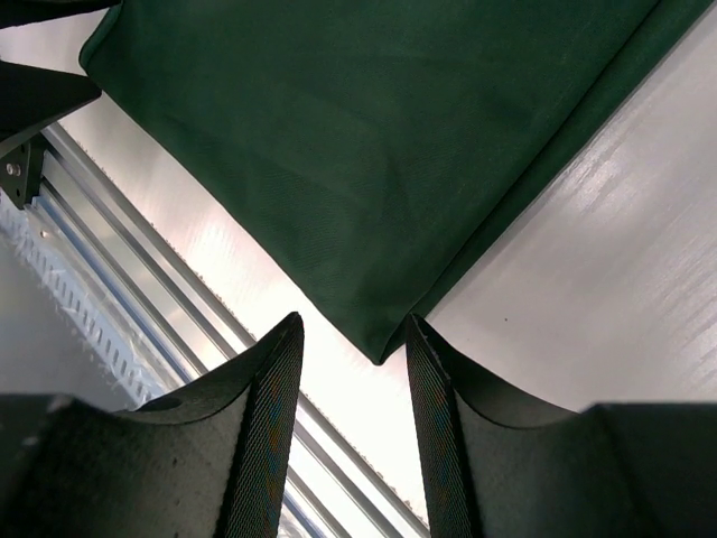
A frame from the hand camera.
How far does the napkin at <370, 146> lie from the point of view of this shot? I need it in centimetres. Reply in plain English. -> The napkin at <370, 146> is at a depth of 18 centimetres.
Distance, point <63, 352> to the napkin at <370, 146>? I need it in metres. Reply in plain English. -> Measured in 3D, the distance from point <63, 352> to the napkin at <370, 146> is 0.35 metres.
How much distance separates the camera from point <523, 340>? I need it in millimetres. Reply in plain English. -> Point <523, 340> lies at roughly 161 millimetres from the camera.
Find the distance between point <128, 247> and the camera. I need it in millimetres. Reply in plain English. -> The z-distance from the camera to point <128, 247> is 292 millimetres.
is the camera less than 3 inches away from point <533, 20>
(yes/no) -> no
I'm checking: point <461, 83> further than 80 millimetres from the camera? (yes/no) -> yes
